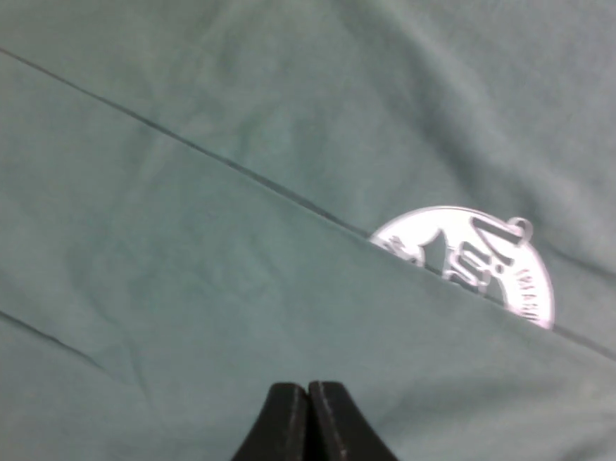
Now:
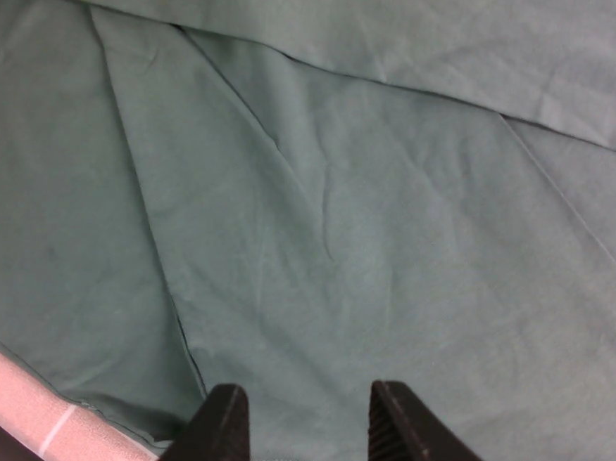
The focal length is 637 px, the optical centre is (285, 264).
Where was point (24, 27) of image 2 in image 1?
out of view
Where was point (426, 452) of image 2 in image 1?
on the gripper
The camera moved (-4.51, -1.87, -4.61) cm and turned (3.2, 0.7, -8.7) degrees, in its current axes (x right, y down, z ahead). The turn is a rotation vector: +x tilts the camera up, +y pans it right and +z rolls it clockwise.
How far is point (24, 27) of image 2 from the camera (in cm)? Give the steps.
In image 1: out of view, so can't triangulate
Depth ≈ 33.9 cm
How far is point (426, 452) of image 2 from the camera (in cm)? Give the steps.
In image 1: it moves with the camera, so can't triangulate
Depth ≈ 8.8 cm
